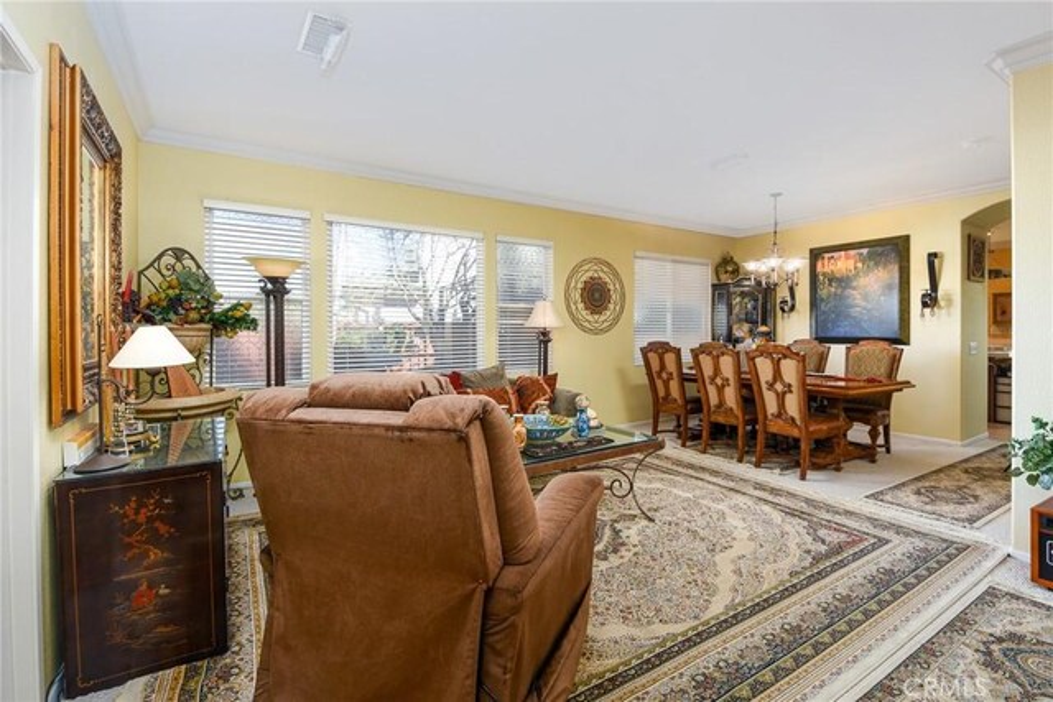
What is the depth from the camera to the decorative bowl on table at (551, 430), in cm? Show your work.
Edges: (525, 426), (572, 426)
True size parallel to the image plane ≈ 28.9 cm
Size in pixels = 572 - 525 = 47 px
Focal length ≈ 500 px
Distance = focal length * true size / size in pixels = 500 * 28.9 / 47 = 307.4 cm
